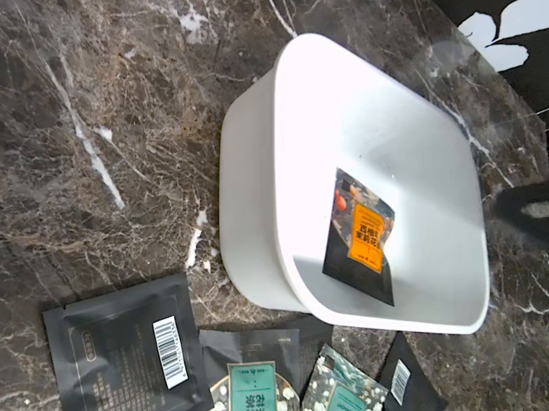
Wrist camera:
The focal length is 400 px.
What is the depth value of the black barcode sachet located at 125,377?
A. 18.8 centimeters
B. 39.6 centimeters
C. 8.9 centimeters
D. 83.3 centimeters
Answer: A.
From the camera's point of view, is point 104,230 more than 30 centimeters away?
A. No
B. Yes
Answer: A.
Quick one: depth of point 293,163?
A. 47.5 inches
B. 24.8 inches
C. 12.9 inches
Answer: C.
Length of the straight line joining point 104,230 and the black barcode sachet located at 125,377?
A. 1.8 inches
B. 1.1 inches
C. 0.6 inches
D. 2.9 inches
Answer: D.
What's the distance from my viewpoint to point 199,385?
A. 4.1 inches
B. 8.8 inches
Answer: B.
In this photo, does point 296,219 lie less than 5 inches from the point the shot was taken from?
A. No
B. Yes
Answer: A.
